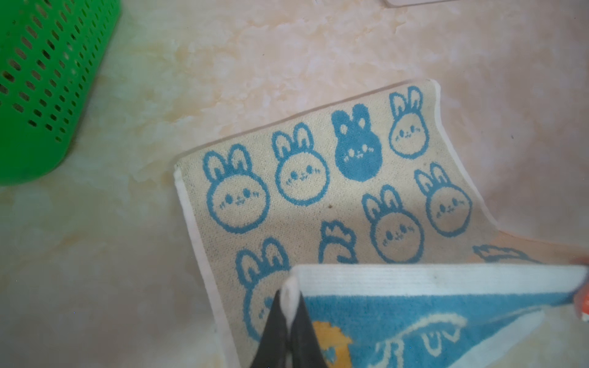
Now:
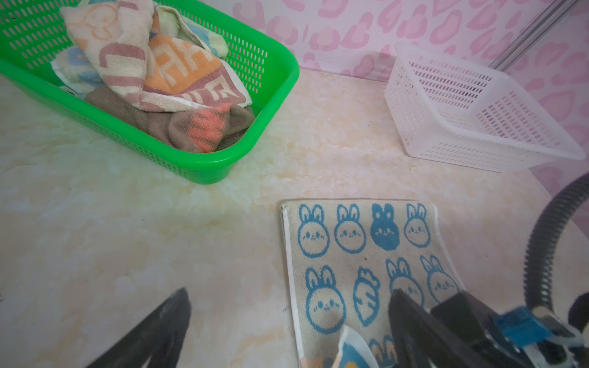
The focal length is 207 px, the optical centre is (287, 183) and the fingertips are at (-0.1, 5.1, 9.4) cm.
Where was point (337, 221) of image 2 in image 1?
[277, 161]
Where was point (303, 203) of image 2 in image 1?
[211, 149]
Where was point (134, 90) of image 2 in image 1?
out of view
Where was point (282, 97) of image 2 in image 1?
out of view
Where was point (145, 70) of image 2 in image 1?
out of view
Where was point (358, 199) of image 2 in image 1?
[308, 112]
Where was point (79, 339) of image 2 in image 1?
out of view
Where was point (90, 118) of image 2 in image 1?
out of view
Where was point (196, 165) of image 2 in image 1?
out of view
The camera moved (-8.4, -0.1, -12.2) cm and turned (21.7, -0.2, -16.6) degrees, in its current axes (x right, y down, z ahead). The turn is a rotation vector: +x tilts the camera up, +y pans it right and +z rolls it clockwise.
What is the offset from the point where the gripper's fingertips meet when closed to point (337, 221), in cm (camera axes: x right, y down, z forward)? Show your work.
Same point in image 1: (277, 161)
Lens distortion: small
Corrected for the turn = (277, 161) rotated by (-21.7, 0.2, 16.6) degrees = (273, 238)
Parallax in x = 273 - 337 = -64 px
Pixels from centre = 273 - 287 = -14 px
Depth = (focal length * move right - pixels from centre * move ahead) / parallax = (207 * (-8.4) - (-14) * (-12.2)) / (-64) = (-1738.8 - 170.8) / (-64) = -1909.6 / (-64) = 29.8 cm
Right of the camera ≈ 7.2 cm
Down from the camera ≈ 5.2 cm
Offset = (right, down, depth) - fingertips = (7.2, 5.2, 29.8) - (-0.1, 5.1, 9.4) = (7.3, 0.1, 20.4) cm
Between the fingers? no
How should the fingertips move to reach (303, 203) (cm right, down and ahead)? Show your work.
Same point in image 1: (211, 149)
Lens distortion: small
Corrected for the turn = (211, 149) rotated by (-21.7, 0.2, 16.6) degrees = (214, 207)
Parallax in x = 214 - 303 = -89 px
Pixels from centre = 214 - 287 = -73 px
Depth = (focal length * move right - pixels from centre * move ahead) / parallax = (207 * (-8.4) - (-73) * (-12.2)) / (-89) = (-1738.8 - 890.6) / (-89) = -2629.4 / (-89) = 29.5 cm
Right of the camera ≈ 2.3 cm
Down from the camera ≈ 2.7 cm
Offset = (right, down, depth) - fingertips = (2.3, 2.7, 29.5) - (-0.1, 5.1, 9.4) = (2.4, -2.4, 20.1) cm
Between the fingers? no
